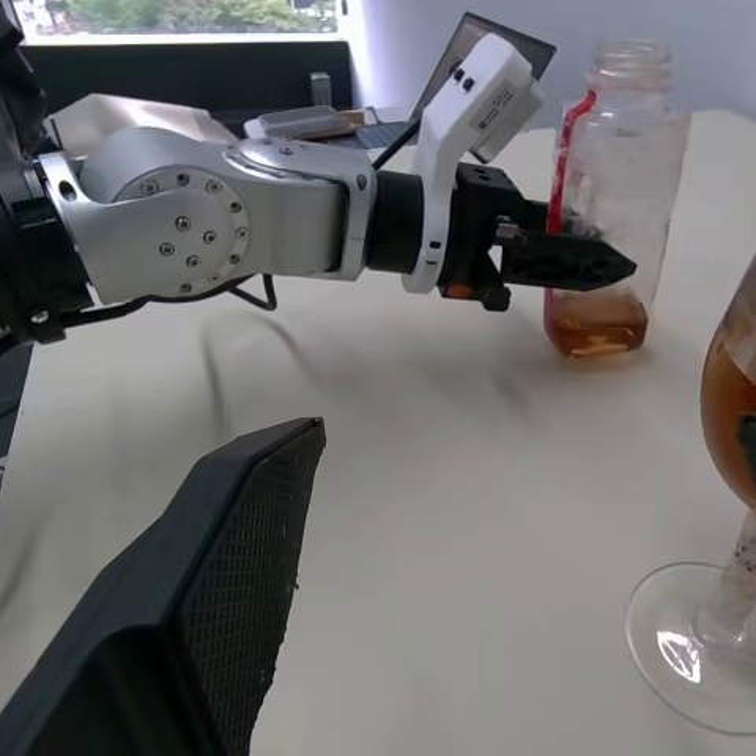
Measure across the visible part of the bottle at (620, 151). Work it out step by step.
Actual size ≈ 16.1 cm
Edge pixels: (582, 356), (641, 40)
Size in the image = √((641 − 582)² + (356 − 40)²) = 321 px
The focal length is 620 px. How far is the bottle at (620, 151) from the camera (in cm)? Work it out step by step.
Distance = focal length × actual size / size in the image = 620 × 16.1 / 321 = 31.1 cm
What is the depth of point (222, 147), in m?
0.262
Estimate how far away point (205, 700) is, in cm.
6.2
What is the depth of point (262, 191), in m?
0.259
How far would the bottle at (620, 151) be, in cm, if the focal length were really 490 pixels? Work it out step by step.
Distance = focal length × actual size / size in the image = 490 × 16.1 / 321 = 24.6 cm
